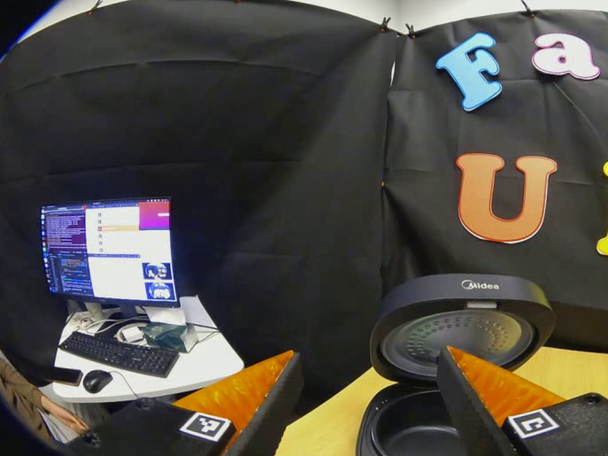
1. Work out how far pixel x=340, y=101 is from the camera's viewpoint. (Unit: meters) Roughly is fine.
0.92 m
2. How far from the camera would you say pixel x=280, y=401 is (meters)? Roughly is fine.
0.10 m
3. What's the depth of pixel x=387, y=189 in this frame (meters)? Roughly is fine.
1.00 m
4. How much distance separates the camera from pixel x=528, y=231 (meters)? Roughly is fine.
0.58 m
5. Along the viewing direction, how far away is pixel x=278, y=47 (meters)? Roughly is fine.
0.77 m
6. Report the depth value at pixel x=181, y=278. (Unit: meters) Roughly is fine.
0.86 m
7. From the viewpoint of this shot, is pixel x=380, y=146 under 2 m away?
yes
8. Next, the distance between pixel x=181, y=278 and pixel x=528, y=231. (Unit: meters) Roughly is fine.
1.07 m
